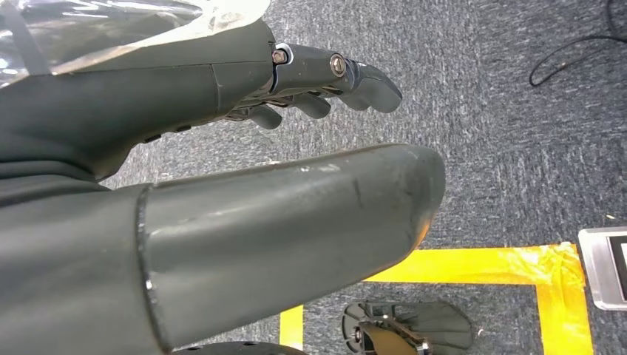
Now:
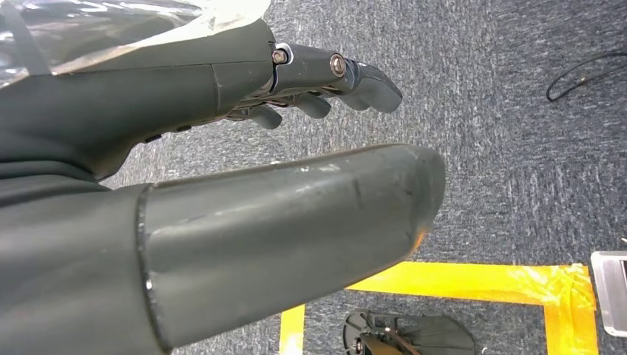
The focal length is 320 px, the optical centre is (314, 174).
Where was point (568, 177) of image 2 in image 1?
[554, 159]
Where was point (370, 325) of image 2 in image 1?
[368, 314]
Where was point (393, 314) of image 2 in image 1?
[391, 302]
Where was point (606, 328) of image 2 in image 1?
[596, 303]
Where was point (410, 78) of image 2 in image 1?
[397, 70]
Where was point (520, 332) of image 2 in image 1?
[514, 312]
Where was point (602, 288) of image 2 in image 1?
[590, 264]
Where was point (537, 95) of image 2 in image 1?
[521, 81]
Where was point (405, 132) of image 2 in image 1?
[395, 123]
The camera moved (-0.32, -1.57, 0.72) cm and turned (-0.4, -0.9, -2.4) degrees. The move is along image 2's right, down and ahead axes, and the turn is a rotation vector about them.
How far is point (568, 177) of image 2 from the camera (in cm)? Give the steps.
In image 1: (554, 159)
Lens distortion: small
Corrected for the turn = (554, 159) rotated by (0.4, 0.9, 2.4) degrees = (562, 167)
Parallax in y = 167 - 177 = -10 px
Pixels from centre = 167 - 174 = -7 px
Depth = (focal length · move down - pixels from centre · move ahead) / parallax = (320 · (-1.57) - (-7) · 0.72) / (-10) = (-502.4 - (-5.04)) / (-10) = -497.36 / (-10) = 49.7 cm
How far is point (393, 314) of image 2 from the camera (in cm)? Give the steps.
In image 1: (391, 302)
Lens distortion: small
Corrected for the turn = (391, 302) rotated by (0.4, 0.9, 2.4) degrees = (391, 303)
Parallax in y = 303 - 314 = -11 px
Pixels from centre = 303 - 174 = 129 px
Depth = (focal length · move down - pixels from centre · move ahead) / parallax = (320 · (-1.57) - 129 · 0.72) / (-11) = (-502.4 - 92.88) / (-11) = -595.28 / (-11) = 54.1 cm
